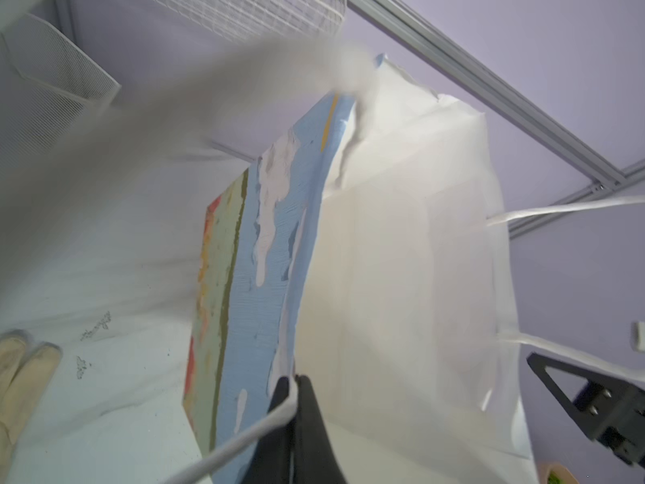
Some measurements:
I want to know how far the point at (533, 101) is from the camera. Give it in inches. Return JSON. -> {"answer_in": 22.5}
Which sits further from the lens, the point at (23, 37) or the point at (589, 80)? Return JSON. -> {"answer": "point at (589, 80)"}
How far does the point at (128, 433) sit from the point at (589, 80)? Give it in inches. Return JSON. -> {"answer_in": 36.7}
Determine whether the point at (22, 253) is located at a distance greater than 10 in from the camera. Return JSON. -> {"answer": true}
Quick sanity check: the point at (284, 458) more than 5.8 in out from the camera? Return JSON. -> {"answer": false}
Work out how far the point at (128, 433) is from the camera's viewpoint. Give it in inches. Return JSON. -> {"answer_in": 14.0}
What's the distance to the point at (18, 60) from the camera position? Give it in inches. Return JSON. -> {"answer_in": 12.7}
